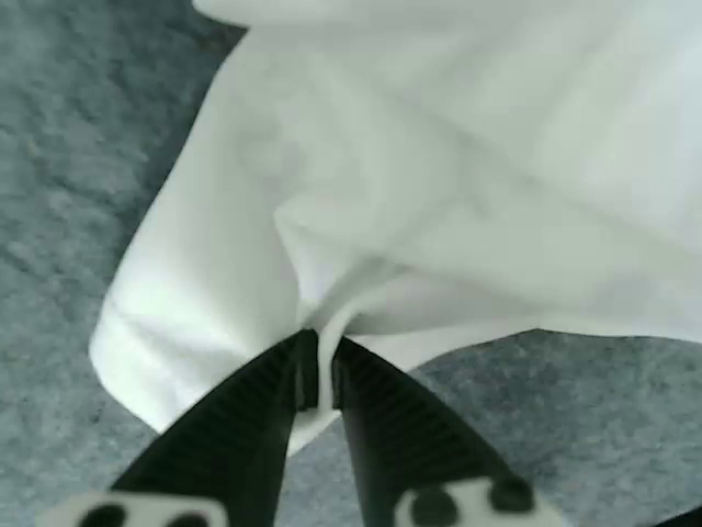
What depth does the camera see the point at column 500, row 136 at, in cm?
11.4 cm.
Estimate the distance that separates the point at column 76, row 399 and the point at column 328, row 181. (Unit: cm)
12.2 cm.
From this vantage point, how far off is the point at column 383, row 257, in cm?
12.8 cm.
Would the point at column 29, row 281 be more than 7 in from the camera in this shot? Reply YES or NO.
NO.
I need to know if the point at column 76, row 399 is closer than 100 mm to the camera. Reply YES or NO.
NO.
